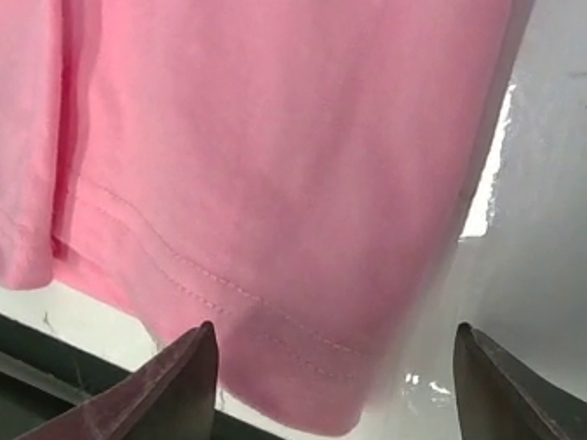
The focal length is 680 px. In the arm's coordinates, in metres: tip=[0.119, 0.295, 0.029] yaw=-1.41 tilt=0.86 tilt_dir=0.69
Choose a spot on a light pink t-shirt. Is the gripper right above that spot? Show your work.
Light pink t-shirt: pixel (178, 73)
Where the gripper would land: (356, 335)
Offset right in the picture ≈ -0.051 m
Offset up in the picture ≈ 0.062 m
Picture right, in the arm's axes = (cos(yaw), sin(yaw)) = (cos(-1.41), sin(-1.41)) = (0.160, -0.987)
Picture up, in the arm's axes = (-sin(yaw), cos(yaw)) = (0.987, 0.160)
Move = offset right × picture right + offset up × picture up = -0.051 × (0.160, -0.987) + 0.062 × (0.987, 0.160) = (0.053, 0.060) m
New position = tip + move = (0.119, 0.295) + (0.053, 0.060) = (0.172, 0.355) m
Length of the move = √(0.053² + 0.060²) = 0.080 m
Lined up (within 0.02 m)? 0.080 ≥ 0.02, so no
